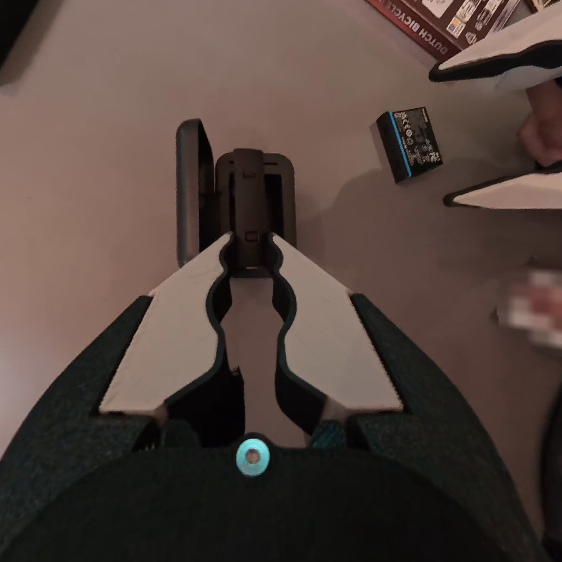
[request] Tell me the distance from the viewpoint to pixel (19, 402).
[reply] 0.186 meters
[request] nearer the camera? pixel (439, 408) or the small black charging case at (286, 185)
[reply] Pixel (439, 408)
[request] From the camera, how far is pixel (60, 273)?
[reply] 0.192 meters
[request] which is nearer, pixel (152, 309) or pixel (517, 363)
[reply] Pixel (152, 309)
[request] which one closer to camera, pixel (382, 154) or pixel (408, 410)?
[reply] Pixel (408, 410)
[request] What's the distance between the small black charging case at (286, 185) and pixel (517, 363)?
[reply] 0.254 meters
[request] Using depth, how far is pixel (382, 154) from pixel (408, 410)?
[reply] 0.234 meters
